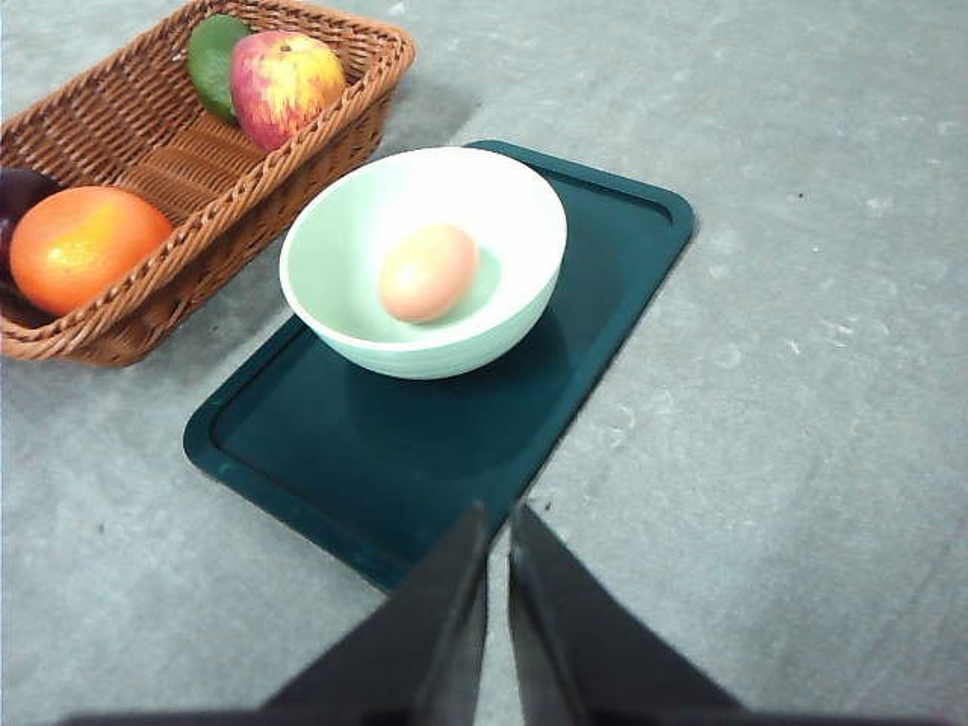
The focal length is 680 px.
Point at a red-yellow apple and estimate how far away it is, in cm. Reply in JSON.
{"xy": [288, 79], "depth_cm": 39.4}
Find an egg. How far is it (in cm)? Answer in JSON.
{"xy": [428, 271], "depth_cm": 34.0}
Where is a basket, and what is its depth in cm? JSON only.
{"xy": [129, 127], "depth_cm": 45.8}
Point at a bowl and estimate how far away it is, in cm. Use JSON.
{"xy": [478, 189], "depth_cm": 35.6}
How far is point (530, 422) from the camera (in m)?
0.320
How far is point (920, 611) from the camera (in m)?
0.257
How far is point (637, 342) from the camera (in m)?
0.345
